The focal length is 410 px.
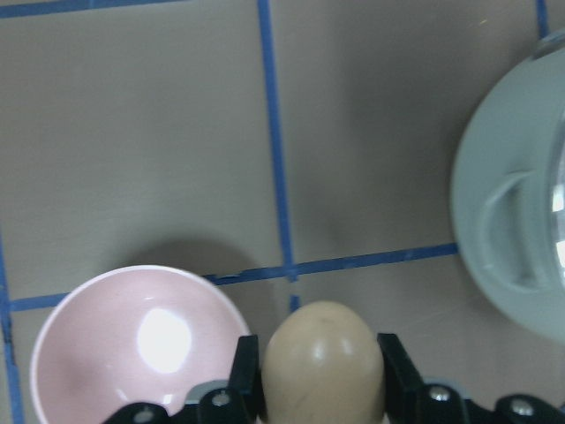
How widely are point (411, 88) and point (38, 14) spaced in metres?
0.328

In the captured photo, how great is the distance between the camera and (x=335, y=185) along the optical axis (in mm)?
367

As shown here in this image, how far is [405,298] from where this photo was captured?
372mm

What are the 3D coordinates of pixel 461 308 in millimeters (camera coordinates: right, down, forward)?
(162, 87, 376)

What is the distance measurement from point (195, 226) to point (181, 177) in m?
0.044

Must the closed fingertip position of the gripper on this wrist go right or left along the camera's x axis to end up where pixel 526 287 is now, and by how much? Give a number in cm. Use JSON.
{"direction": "right", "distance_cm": 16.1}

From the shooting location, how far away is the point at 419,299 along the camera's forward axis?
0.373m

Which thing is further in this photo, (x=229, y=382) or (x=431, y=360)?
(x=431, y=360)

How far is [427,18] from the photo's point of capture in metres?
0.369

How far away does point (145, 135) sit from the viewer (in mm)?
354

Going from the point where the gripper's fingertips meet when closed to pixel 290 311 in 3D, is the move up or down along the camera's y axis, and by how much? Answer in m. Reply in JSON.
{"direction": "down", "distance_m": 0.030}

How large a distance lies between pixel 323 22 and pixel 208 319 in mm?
274

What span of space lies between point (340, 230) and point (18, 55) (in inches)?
12.31

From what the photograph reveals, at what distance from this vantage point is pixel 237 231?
36.2 centimetres

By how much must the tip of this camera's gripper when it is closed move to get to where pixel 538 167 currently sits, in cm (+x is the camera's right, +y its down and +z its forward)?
(15.2, -8.7, 10.5)

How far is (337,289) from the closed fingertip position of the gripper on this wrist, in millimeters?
212

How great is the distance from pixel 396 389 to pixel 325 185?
251 mm

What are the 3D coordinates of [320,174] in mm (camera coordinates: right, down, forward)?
(31, -35, 366)

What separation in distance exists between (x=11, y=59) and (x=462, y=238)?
0.409 m

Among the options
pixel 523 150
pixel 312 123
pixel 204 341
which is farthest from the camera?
pixel 312 123

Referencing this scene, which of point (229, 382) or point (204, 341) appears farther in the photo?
point (204, 341)

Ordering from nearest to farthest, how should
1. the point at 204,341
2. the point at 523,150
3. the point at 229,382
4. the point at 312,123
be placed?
the point at 229,382 < the point at 523,150 < the point at 204,341 < the point at 312,123

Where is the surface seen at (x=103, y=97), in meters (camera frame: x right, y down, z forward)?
(-0.155, -0.099, 0.350)

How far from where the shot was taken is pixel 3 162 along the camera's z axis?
34.5 cm

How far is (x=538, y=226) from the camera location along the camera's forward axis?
26.7cm

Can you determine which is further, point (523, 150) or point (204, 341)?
point (204, 341)

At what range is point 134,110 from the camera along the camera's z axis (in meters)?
0.352
